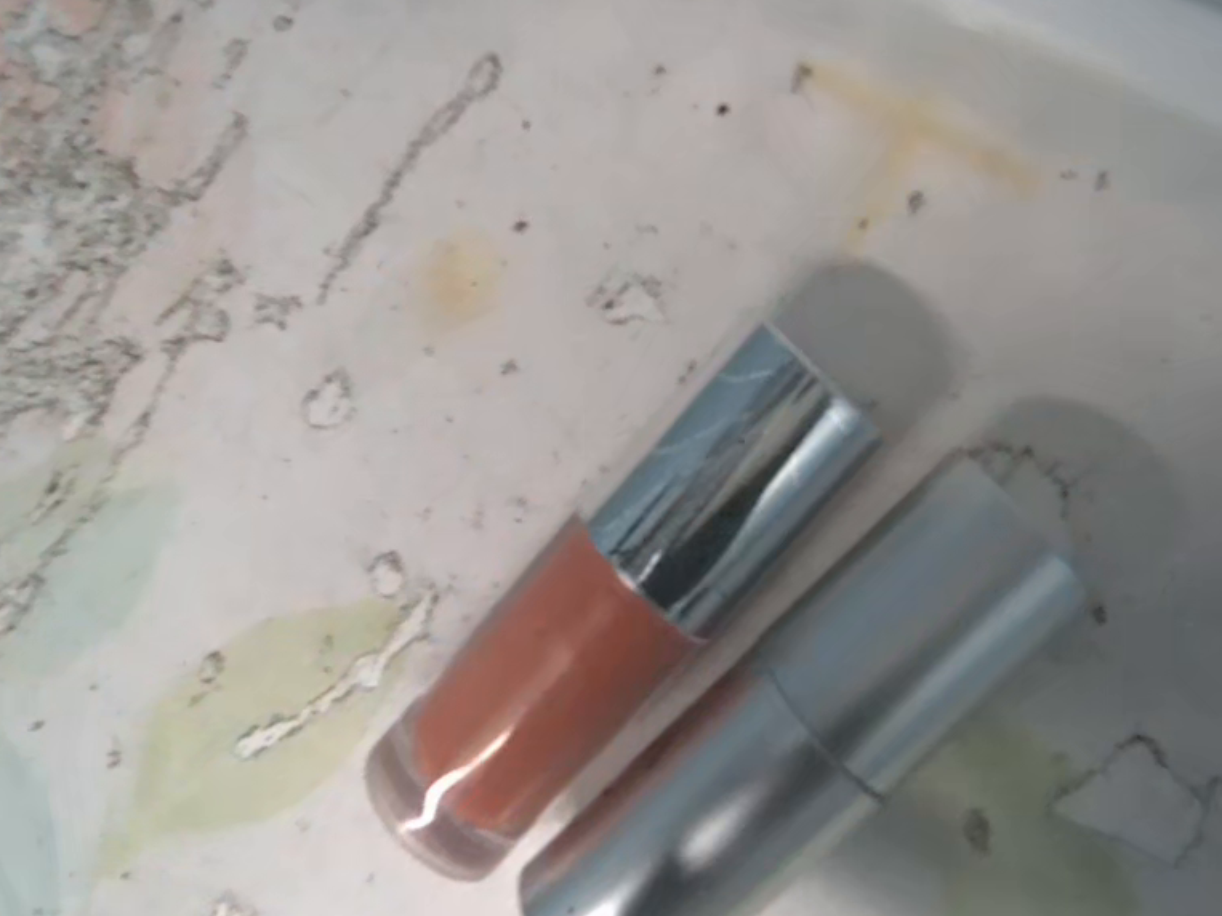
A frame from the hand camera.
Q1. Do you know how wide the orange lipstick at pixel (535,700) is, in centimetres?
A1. 2.2

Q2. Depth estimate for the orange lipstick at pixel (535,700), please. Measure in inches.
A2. 5.0

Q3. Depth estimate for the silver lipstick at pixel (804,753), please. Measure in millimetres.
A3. 122

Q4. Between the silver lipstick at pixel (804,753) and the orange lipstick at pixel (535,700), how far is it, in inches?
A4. 1.2

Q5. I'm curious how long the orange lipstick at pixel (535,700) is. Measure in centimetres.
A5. 7.4

